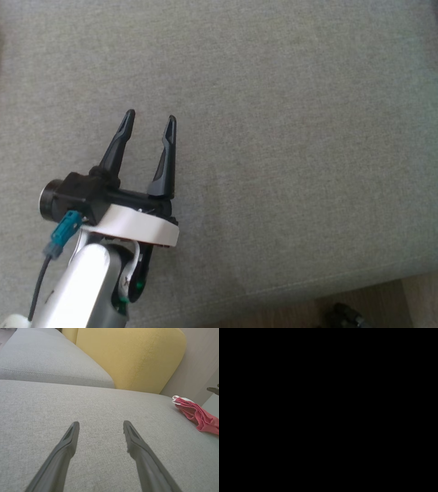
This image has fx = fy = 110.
What's the depth to pixel [151, 442], in cm? Answer in a sentence. Answer: The depth is 21.8cm.
What's the depth to pixel [215, 439], in cm? Answer in a sentence. Answer: The depth is 35.1cm.
What's the depth to pixel [108, 370], in cm? Answer in a sentence. Answer: The depth is 74.8cm.
What's the depth to the mustard-yellow upholstered back cushion at [132, 357], in cm? Answer in a sentence. Answer: The depth is 59.0cm.
What's the depth to pixel [212, 471], in cm? Answer in a sentence. Answer: The depth is 22.3cm.
What's the depth to pixel [201, 481], in cm? Answer in a sentence. Answer: The depth is 19.0cm.
The mustard-yellow upholstered back cushion at [132, 357] from pixel [133, 433], distance, in cm? Tell me briefly. Answer: Straight line: 58.8cm.
Tell me the distance from the viewpoint to pixel [86, 397]. Use cm. Answer in a sentence. Answer: I'd estimate 27.7cm.
